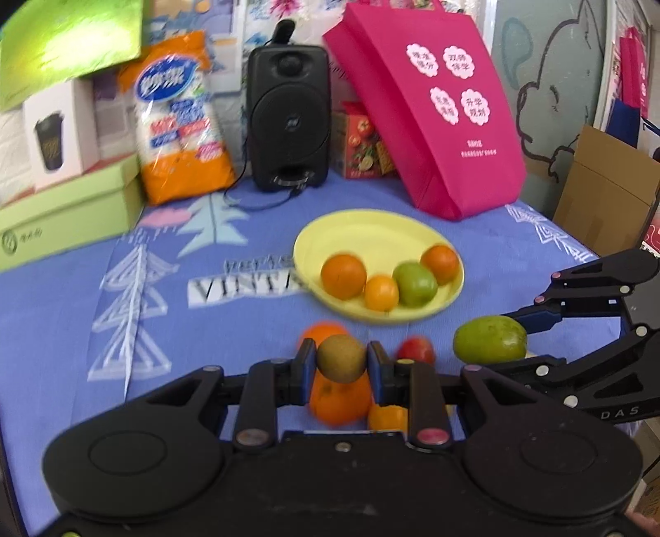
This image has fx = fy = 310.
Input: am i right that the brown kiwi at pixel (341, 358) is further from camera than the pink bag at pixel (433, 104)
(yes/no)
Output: No.
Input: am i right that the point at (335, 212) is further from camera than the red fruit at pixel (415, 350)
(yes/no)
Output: Yes.
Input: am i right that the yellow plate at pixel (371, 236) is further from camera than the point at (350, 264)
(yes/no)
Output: Yes.
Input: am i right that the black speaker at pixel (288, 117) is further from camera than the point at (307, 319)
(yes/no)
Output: Yes.
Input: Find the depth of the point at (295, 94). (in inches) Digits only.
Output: 15.2
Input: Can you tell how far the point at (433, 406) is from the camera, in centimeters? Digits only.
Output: 7.3
